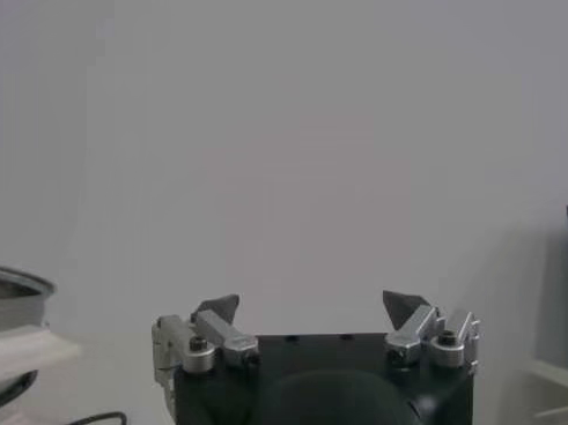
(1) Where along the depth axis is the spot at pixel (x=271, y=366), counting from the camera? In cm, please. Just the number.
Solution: 14.1
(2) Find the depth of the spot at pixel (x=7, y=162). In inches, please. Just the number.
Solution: 22.6
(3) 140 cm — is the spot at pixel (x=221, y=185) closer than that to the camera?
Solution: Yes.
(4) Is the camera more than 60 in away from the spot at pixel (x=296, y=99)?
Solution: No.
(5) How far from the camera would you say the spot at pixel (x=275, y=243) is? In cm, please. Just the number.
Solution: 59.8
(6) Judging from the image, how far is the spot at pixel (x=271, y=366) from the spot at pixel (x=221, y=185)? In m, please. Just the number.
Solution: 0.475
